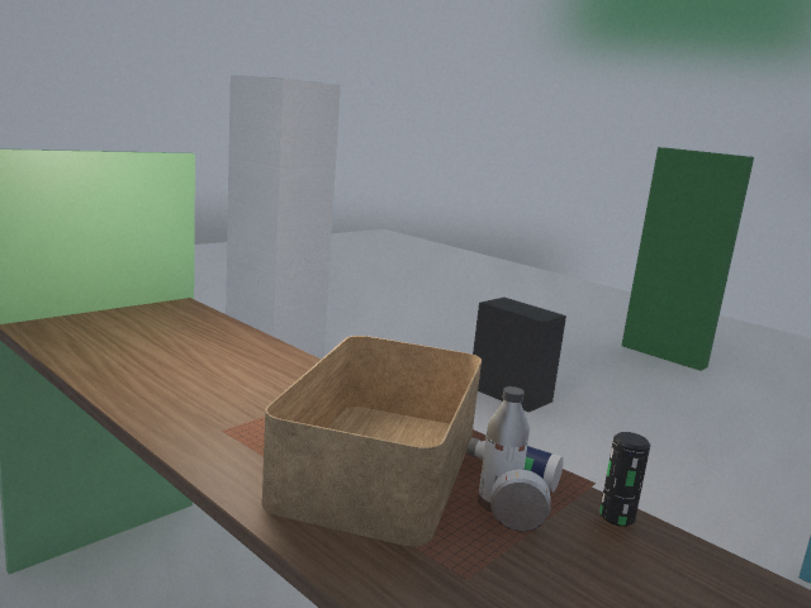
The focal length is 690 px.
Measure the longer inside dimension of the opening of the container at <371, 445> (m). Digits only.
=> 0.40
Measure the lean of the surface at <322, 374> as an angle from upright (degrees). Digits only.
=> 0
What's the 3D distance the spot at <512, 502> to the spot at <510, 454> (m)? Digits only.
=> 0.07
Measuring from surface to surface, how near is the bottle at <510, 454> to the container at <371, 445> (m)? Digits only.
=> 0.04
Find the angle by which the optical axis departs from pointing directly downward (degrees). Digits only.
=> 74
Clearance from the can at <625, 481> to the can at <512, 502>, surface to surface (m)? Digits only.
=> 0.10
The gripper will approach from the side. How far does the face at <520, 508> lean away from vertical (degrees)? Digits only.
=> 0
